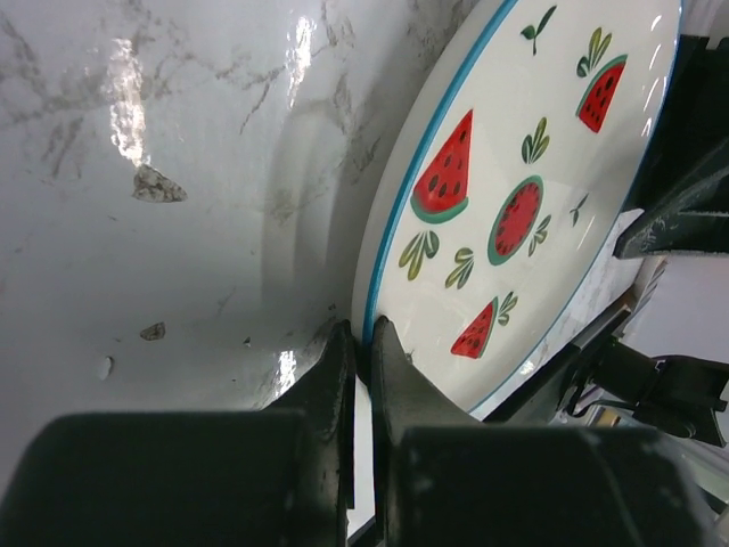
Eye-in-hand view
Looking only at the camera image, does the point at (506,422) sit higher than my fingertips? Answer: No.
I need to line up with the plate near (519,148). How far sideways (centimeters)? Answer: It's 5.8 cm right.
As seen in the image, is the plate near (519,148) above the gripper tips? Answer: Yes.
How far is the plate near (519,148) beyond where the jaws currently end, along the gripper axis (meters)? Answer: 0.063 m from the fingertips.
